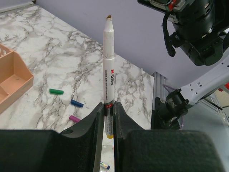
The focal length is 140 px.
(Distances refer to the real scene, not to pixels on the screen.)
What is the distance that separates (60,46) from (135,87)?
371 mm

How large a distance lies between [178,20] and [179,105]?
366 millimetres

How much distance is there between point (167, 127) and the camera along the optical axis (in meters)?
0.568

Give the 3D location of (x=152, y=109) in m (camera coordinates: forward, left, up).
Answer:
(0.610, -0.161, -0.094)

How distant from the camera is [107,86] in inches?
4.86

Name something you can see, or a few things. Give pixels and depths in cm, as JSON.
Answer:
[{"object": "whitish pen", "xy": [109, 61], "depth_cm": 11.2}]

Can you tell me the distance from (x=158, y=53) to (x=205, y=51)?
1.733ft

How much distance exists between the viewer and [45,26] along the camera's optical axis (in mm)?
611

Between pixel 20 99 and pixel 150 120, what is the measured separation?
446mm

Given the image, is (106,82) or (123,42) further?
(123,42)

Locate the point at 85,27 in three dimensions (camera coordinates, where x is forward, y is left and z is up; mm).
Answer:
(739, 160, 316)

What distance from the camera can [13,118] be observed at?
0.337 m

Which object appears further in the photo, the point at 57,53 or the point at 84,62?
the point at 84,62

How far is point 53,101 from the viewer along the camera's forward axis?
41.4cm

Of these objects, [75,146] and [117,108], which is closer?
[75,146]

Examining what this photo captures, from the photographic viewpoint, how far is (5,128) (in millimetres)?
318

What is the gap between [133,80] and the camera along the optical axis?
675mm

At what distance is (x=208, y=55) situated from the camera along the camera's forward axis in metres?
0.236
